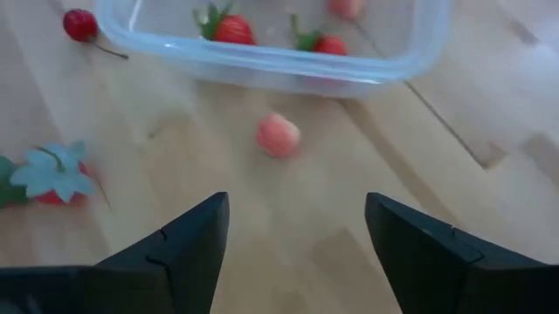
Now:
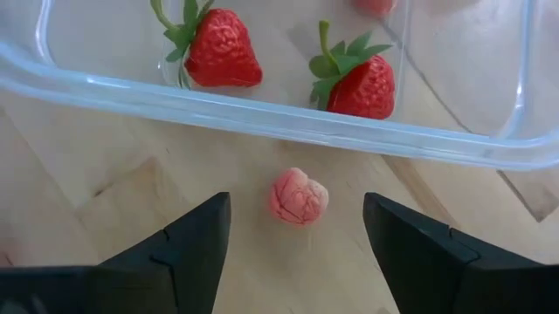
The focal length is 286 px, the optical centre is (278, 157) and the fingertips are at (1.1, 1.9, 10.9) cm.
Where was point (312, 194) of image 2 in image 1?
[288, 131]
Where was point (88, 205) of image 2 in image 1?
[144, 143]
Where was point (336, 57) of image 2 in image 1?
[306, 37]
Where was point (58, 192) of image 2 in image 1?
[127, 133]
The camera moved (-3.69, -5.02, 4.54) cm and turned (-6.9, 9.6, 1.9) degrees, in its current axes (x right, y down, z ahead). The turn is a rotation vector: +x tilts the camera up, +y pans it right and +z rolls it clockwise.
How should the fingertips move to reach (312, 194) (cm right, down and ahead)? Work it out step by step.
Match in image 1: (288, 131)
Lens distortion: small
Corrected for the turn = (288, 131) rotated by (6.9, -9.6, -1.9) degrees = (238, 96)
Parallax in y = 96 − 194 = -98 px
Pixels from centre = 96 − 157 = -61 px
Depth = (focal length × move down − pixels from centre × move ahead) ÷ parallax = (286 × (-5.02) − (-61) × 4.54) ÷ (-98) = (-1435.72 − (-276.94)) ÷ (-98) = -1158.78 ÷ (-98) = 11.8 cm
Right of the camera = (x − centre x) × depth ÷ focal length = (312 − 278) × 11.8 ÷ 286 = 1.4 cm
Down from the camera = (y − centre y) × depth ÷ focal length = (194 − 157) × 11.8 ÷ 286 = 1.5 cm
Offset = (right, down, depth) − fingertips = (1.4, 1.5, 11.8) − (1.1, 1.9, 10.9) = (0.3, -0.4, 0.9) cm
Between the fingers? maybe
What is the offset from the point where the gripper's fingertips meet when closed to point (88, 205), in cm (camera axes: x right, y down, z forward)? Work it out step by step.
Match in image 1: (144, 143)
Lens distortion: small
Corrected for the turn = (144, 143) rotated by (6.9, -9.6, -1.9) degrees = (76, 111)
Parallax in y = 111 − 205 = -94 px
Pixels from centre = 111 − 157 = -46 px
Depth = (focal length × move down − pixels from centre × move ahead) ÷ parallax = (286 × (-5.02) − (-46) × 4.54) ÷ (-94) = (-1435.72 − (-208.84)) ÷ (-94) = -1226.88 ÷ (-94) = 13.1 cm
Right of the camera = (x − centre x) × depth ÷ focal length = (88 − 278) × 13.1 ÷ 286 = -8.7 cm
Down from the camera = (y − centre y) × depth ÷ focal length = (205 − 157) × 13.1 ÷ 286 = 2.2 cm
Offset = (right, down, depth) − fingertips = (-8.7, 2.2, 13.1) − (1.1, 1.9, 10.9) = (-9.8, 0.3, 2.2) cm
Between the fingers? no
